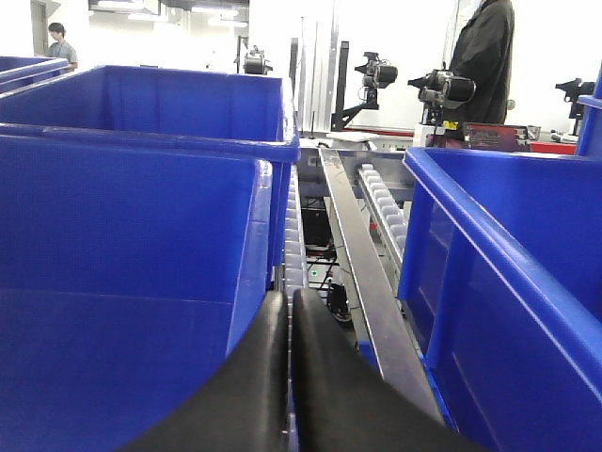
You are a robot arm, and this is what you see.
1. Which object has the greater depth, the spot at 219,340 or the spot at 48,109?
a) the spot at 219,340
b) the spot at 48,109
b
2. Depth reading at the spot at 234,229?
a) 24.7 cm
b) 44.8 cm
b
3. Who's farther from the camera here, the spot at 149,343 or the spot at 386,281?
a) the spot at 149,343
b) the spot at 386,281
b
